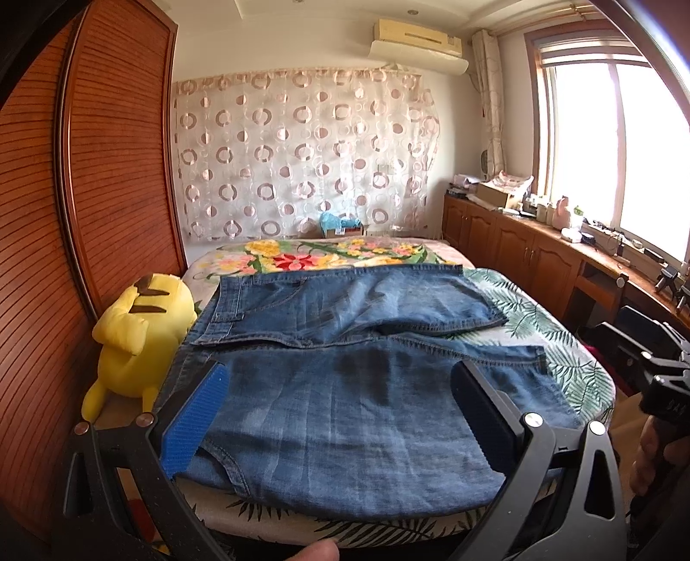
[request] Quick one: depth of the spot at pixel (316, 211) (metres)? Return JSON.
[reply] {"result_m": 2.131}
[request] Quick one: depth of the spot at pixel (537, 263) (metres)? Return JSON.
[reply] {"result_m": 1.288}
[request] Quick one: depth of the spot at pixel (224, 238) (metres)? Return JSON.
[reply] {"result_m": 2.077}
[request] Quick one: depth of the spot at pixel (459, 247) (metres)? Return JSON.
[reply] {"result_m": 2.098}
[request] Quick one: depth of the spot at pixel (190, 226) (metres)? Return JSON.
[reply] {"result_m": 1.960}
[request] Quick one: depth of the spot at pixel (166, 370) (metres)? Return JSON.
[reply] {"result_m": 0.507}
